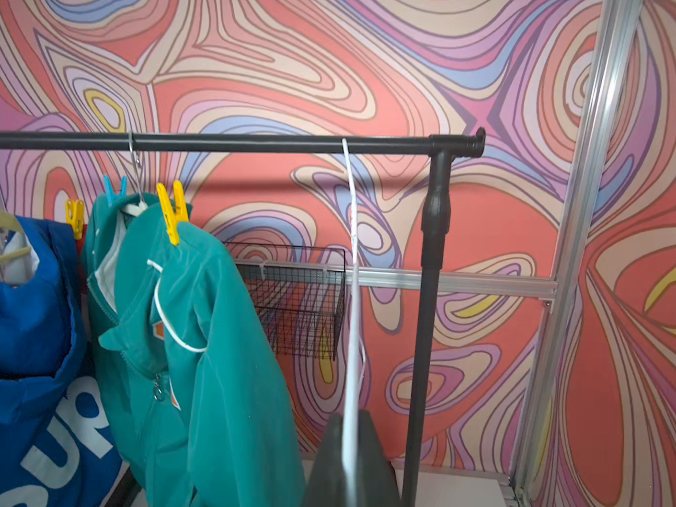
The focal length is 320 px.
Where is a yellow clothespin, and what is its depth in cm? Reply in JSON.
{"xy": [74, 205], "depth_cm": 48.6}
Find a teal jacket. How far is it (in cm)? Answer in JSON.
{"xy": [147, 277], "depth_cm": 34.1}
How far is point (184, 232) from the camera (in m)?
0.321
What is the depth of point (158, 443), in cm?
40.2
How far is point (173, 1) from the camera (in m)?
0.597
